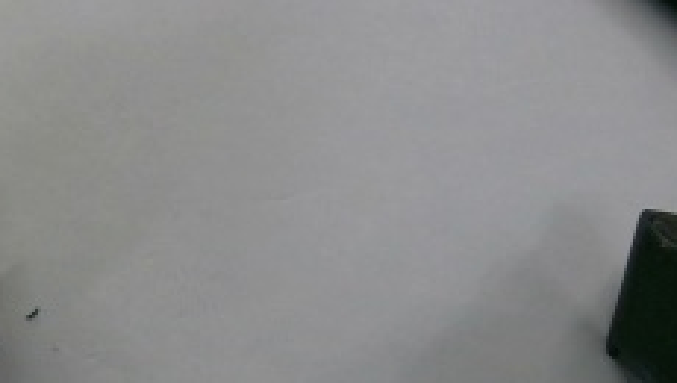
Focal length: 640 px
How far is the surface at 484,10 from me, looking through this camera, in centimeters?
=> 13.2 cm
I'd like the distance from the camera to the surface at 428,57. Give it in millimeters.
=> 125 mm
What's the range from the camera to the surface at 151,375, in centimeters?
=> 8.9 cm
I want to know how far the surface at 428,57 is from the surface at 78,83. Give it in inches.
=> 2.5 in
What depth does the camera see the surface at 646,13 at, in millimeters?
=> 138 mm
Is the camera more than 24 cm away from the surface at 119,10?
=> no
